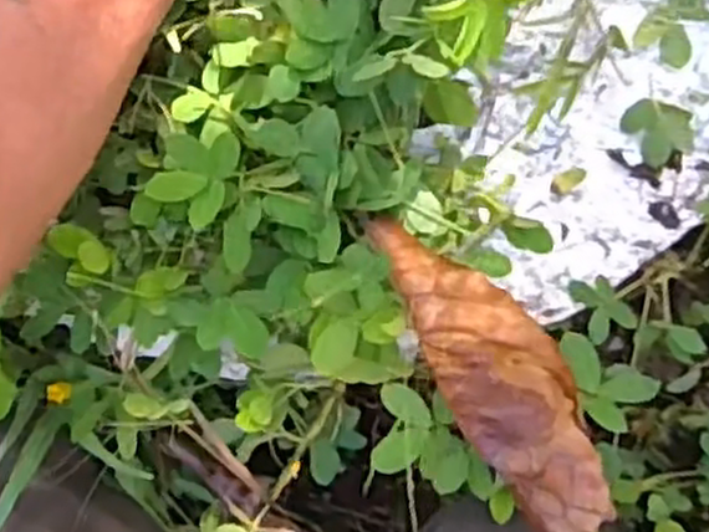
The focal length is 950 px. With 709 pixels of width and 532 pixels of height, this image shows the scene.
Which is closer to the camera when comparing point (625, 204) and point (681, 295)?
point (625, 204)

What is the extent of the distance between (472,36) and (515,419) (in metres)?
0.14

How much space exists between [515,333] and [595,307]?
68 millimetres

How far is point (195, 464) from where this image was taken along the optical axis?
523mm

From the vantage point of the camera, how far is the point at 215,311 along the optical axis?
1.243ft

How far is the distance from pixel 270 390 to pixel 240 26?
16.0 centimetres

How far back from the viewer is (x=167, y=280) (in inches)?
14.96

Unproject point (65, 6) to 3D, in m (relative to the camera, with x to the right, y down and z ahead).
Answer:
(-0.092, -0.082, 0.297)

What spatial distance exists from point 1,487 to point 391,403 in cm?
23.7

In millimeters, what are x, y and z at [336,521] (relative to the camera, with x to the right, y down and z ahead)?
(-13, 175, 643)

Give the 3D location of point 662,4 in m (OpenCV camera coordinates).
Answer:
(0.113, -0.097, 0.380)

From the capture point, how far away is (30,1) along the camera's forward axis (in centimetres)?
29.0

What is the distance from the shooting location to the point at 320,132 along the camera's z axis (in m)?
0.35

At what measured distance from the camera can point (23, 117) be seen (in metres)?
0.29

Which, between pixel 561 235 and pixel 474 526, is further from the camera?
pixel 474 526

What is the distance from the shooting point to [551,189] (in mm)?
410

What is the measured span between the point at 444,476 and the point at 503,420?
4.3 centimetres

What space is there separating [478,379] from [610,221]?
99mm

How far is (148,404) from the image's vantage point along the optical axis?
0.41 m

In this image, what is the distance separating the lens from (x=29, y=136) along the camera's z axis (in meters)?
0.29

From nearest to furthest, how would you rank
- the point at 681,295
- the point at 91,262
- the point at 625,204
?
the point at 91,262, the point at 625,204, the point at 681,295

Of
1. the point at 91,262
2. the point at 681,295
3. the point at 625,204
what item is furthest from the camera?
the point at 681,295
